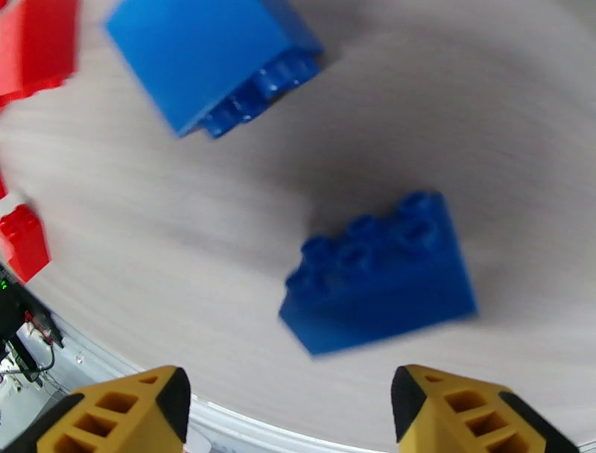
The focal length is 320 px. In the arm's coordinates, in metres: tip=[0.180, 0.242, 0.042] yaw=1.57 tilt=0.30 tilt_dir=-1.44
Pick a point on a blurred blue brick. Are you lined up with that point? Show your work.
Blurred blue brick: pixel (380, 287)
Spot straight below the gripper: (326, 318)
Gap right in the picture ≈ 0.016 m
Gap up in the picture ≈ 0.045 m
Picture right, in the arm's axes = (cos(yaw), sin(yaw)) = (cos(1.57), sin(1.57)) = (0.001, 1.000)
Picture up, in the arm's axes = (-sin(yaw), cos(yaw)) = (-1.000, 0.001)
Move = gap right × picture right + gap up × picture up = 0.016 × (0.001, 1.000) + 0.045 × (-1.000, 0.001) = (-0.045, 0.016) m
Target = tip + move = (0.180, 0.242) + (-0.045, 0.016) = (0.135, 0.258) m
Distance to move = √((-0.045)² + 0.016²) = 0.048 m
Lined up (within 0.02 m)? 0.048 ≥ 0.02, so no
